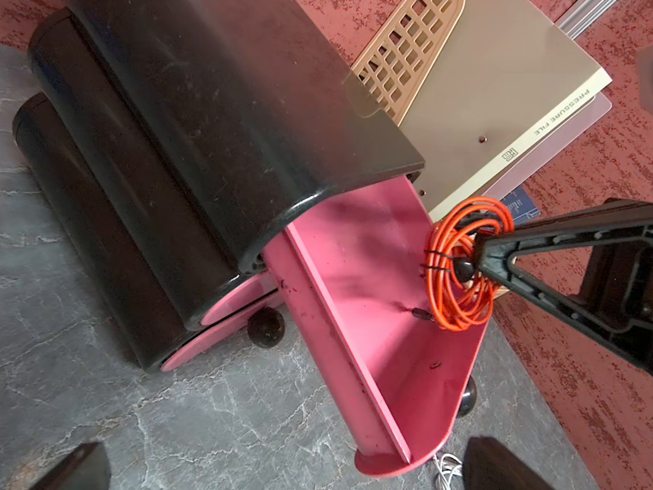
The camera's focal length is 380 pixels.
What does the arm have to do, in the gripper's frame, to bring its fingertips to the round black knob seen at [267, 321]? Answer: Left 0.016 m / down 0.096 m / forward 0.176 m.
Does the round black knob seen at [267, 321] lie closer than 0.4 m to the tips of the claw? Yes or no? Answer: Yes.
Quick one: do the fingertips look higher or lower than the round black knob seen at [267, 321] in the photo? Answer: Lower.
